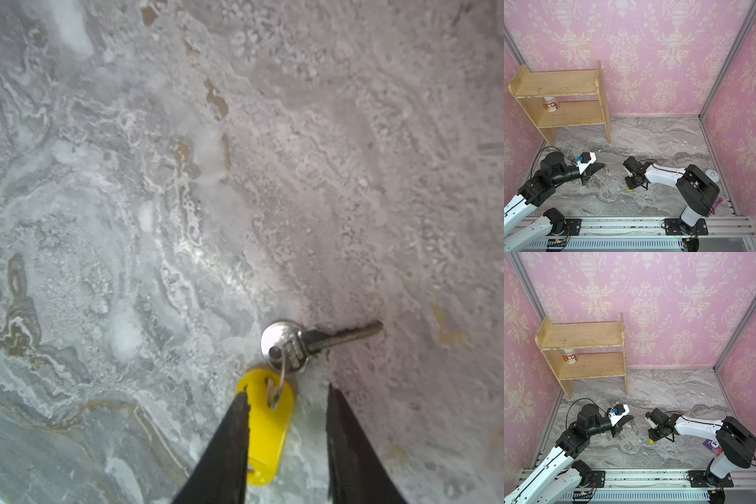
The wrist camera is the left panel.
Identify whether the end effector should move up or down in the wrist image to point at the small silver key near (x=285, y=344).
up
Hand frame: the yellow tag near (x=268, y=431)'s up/down offset from the tool axis? Round it.
down 1 centimeter
